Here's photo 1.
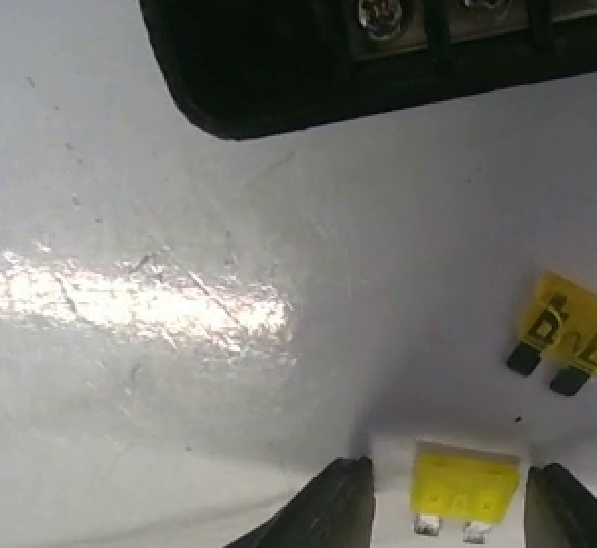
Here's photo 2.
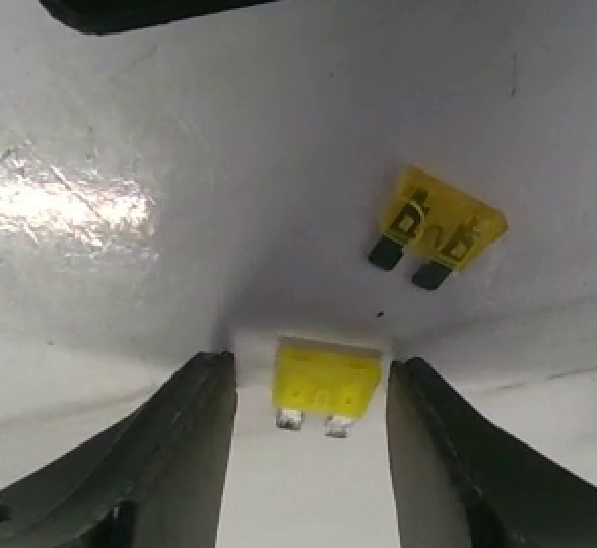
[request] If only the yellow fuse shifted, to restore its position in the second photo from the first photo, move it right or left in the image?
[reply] left
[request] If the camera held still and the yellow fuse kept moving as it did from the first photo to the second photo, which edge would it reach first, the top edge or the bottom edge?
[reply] the top edge
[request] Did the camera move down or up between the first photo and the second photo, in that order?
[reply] down
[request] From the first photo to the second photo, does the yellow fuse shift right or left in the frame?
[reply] left
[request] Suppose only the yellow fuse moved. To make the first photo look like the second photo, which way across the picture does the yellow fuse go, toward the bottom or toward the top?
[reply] toward the top
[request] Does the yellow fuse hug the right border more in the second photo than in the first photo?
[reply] no
